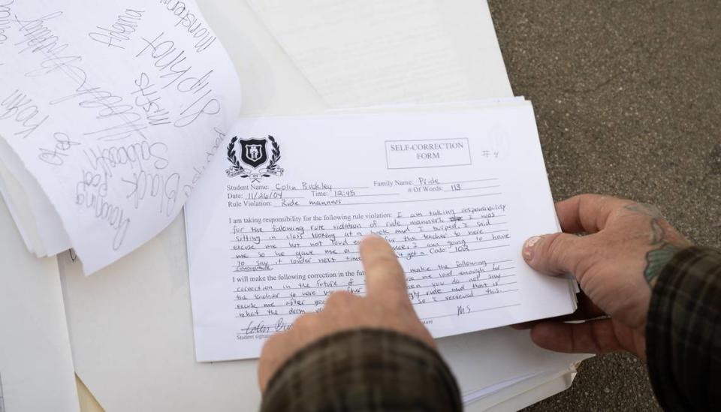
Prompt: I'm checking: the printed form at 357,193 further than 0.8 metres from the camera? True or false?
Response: false

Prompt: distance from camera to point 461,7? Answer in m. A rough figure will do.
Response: Point 461,7 sits about 0.50 metres away.

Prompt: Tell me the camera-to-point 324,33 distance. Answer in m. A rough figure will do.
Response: Looks like 0.48 metres.

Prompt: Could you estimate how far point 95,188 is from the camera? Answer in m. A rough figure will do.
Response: It's 0.40 metres away.

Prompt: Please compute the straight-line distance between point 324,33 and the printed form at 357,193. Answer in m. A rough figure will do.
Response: 0.11 metres or so.

